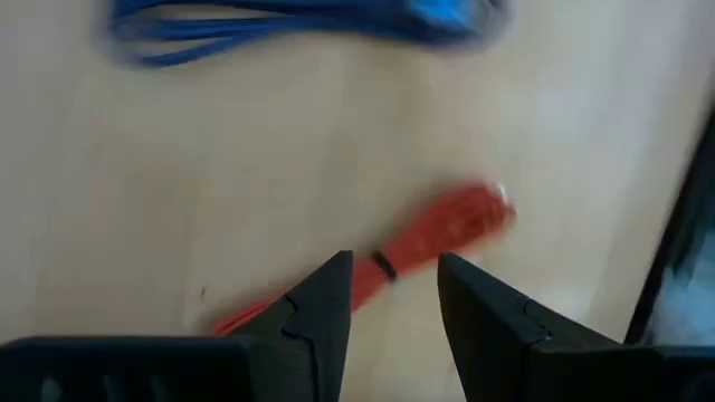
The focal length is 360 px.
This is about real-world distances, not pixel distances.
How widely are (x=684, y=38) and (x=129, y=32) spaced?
305 mm

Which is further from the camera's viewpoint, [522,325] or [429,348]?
[429,348]

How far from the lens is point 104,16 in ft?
0.406

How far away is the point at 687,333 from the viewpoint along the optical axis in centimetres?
23.4

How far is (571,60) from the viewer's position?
197 mm

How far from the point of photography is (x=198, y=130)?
0.140m

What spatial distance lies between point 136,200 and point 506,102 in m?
0.176

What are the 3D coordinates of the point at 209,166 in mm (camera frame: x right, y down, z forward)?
(-60, -15, 143)

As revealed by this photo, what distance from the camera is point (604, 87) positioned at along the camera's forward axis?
209 mm

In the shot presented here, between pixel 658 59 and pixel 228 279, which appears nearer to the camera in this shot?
pixel 228 279

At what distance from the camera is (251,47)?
14.1 cm

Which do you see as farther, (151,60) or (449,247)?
(449,247)

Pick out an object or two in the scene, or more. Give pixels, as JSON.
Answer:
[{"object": "bundled red cable", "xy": [441, 229]}]

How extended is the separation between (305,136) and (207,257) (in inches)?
2.55

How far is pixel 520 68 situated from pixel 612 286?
165 mm

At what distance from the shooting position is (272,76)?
0.477ft

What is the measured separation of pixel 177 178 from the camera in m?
0.140

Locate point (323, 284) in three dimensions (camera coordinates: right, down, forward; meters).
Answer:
(-0.008, 0.018, 0.081)
